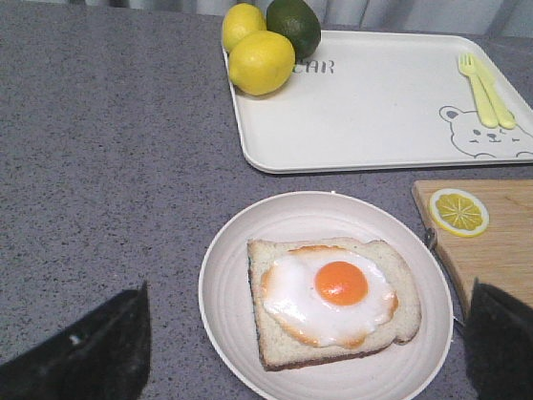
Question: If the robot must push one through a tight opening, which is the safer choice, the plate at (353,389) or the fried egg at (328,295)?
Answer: the fried egg

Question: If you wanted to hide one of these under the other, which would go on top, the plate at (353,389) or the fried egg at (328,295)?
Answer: the plate

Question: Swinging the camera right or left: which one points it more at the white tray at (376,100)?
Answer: right

